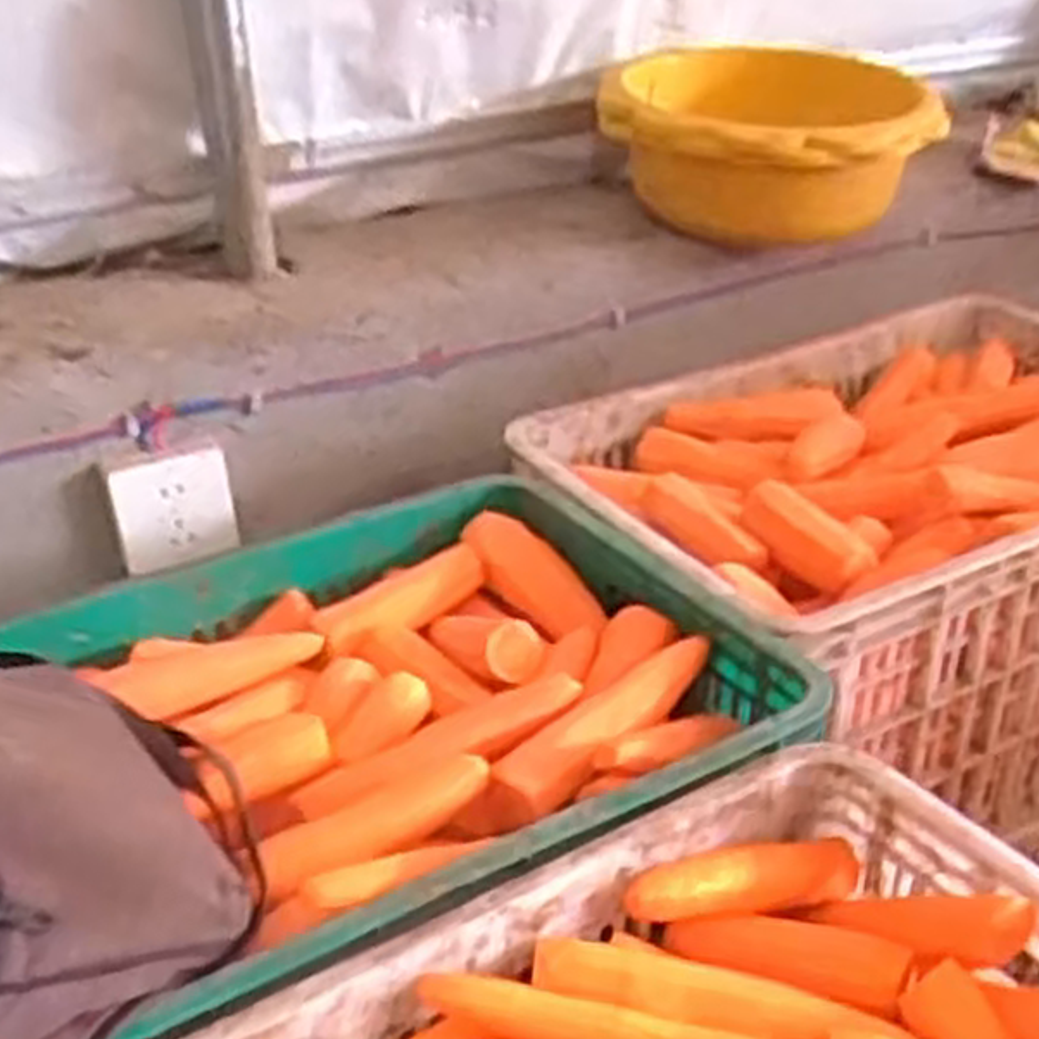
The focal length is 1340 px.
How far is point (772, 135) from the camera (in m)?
1.135
